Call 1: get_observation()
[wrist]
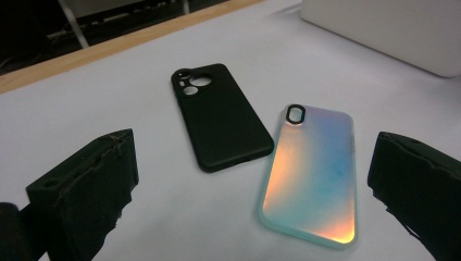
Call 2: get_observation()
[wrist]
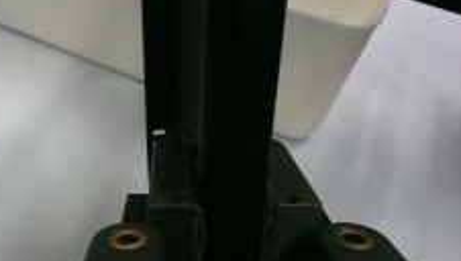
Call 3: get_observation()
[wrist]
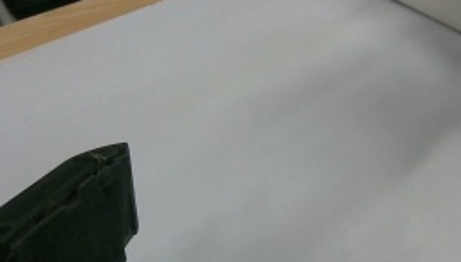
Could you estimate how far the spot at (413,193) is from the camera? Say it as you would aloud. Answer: twenty-two centimetres
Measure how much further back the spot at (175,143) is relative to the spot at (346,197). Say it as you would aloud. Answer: four centimetres
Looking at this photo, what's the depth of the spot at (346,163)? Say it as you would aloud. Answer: twenty-four centimetres
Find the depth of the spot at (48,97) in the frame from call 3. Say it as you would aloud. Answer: thirty-one centimetres
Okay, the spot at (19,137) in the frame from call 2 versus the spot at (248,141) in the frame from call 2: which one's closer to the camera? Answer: the spot at (248,141) in the frame from call 2
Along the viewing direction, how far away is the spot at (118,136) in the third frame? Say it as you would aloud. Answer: twenty-seven centimetres
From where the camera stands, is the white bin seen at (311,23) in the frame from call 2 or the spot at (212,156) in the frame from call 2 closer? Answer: the spot at (212,156) in the frame from call 2
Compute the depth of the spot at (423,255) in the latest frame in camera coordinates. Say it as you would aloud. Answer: nineteen centimetres
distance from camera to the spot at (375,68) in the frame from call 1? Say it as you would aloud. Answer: thirty-three centimetres
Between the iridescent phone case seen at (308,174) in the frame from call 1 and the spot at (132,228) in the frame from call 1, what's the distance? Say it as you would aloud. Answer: sixteen centimetres
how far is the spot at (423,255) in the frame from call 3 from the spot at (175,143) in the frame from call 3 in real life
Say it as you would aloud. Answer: sixteen centimetres
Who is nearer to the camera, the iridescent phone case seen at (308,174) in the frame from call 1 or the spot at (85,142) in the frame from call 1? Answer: the iridescent phone case seen at (308,174) in the frame from call 1
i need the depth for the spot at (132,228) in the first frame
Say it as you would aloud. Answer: nineteen centimetres
